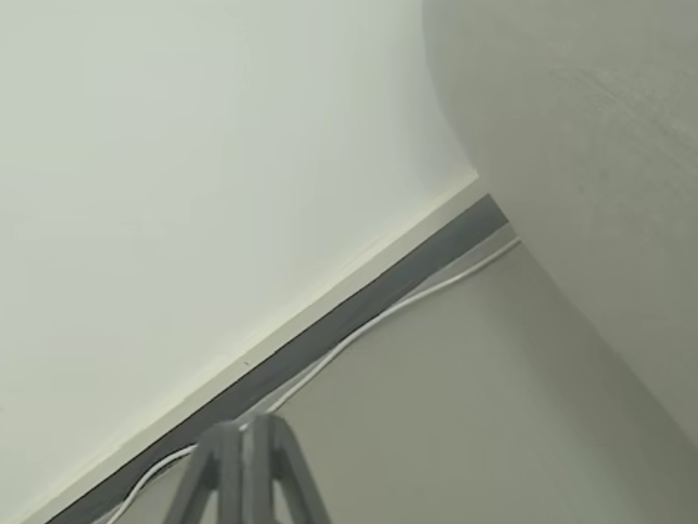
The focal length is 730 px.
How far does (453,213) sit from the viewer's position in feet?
2.623

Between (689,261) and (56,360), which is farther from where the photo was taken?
(56,360)

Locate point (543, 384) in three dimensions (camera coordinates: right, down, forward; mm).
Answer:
(167, 108, 661)

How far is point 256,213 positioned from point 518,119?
413 millimetres

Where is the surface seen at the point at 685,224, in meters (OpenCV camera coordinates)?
(0.107, -0.011, 0.259)

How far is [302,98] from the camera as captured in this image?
695mm

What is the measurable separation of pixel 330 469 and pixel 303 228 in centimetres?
25.0

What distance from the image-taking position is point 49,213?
0.679m

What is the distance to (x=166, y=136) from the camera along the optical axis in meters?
0.674

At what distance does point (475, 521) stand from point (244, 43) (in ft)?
1.475

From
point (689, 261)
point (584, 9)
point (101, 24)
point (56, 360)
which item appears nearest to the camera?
point (689, 261)

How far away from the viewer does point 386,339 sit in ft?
2.660

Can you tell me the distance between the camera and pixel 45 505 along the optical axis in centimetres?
87.2

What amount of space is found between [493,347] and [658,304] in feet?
1.431

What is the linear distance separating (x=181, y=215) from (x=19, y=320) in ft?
0.683

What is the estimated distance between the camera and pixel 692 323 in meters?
0.271

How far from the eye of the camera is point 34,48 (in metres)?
0.603

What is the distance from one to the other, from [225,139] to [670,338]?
48.4cm

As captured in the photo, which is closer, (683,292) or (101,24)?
(683,292)

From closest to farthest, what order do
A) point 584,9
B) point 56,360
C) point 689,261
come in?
point 689,261 < point 584,9 < point 56,360

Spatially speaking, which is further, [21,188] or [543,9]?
[21,188]

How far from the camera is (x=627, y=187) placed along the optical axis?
0.940 ft

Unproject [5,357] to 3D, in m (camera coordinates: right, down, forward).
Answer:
(-0.376, 0.100, 0.747)
